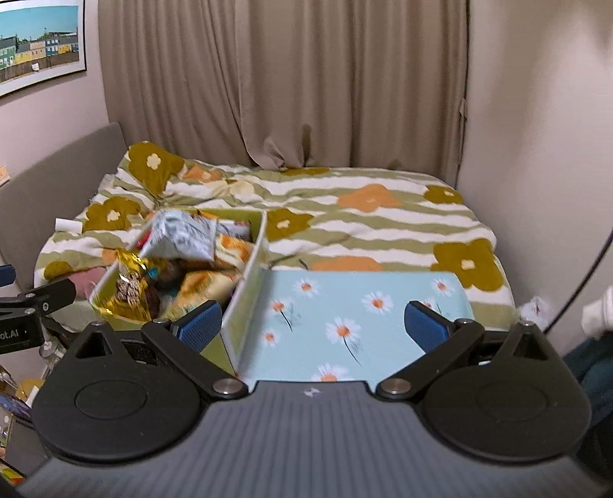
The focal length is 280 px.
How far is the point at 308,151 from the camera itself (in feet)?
5.00

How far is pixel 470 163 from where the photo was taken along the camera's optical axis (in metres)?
1.34

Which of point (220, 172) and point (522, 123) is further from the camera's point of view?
point (220, 172)

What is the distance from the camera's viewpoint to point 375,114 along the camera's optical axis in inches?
56.74

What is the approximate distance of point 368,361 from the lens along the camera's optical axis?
1.355 ft

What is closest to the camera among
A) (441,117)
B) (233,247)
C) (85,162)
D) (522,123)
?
(233,247)

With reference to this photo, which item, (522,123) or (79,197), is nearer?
(522,123)

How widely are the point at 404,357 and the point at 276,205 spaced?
910 millimetres

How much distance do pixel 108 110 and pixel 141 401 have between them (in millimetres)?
1999

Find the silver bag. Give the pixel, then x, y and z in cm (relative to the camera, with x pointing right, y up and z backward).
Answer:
(184, 238), at (-17.6, -0.4, -37.4)

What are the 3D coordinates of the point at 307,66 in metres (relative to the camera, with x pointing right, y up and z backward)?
(-0.013, 0.839, -1.244)

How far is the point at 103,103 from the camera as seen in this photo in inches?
51.75

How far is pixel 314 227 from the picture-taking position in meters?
1.03

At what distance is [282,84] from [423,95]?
29.66 inches

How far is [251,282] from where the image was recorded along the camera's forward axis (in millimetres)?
445

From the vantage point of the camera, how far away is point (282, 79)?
1.30 m

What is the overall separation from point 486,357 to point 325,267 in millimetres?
801

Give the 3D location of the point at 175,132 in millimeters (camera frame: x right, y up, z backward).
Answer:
(-816, 619, -1516)

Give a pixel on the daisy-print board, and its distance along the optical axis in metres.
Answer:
[345, 318], 0.488 metres
